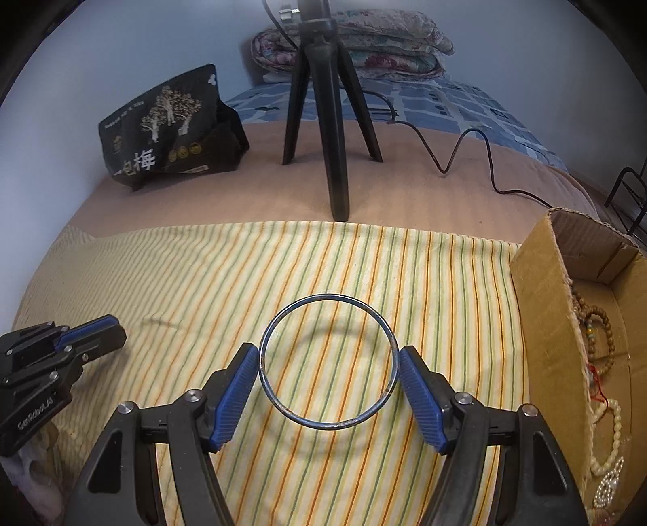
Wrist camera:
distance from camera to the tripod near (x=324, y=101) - 158 mm
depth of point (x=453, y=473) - 40 mm
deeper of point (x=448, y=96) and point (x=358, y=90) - point (x=448, y=96)
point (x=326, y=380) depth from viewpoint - 128 mm
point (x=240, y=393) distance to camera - 83 mm
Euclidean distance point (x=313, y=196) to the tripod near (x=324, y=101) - 94 mm
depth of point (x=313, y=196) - 229 mm
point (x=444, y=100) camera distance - 510 mm
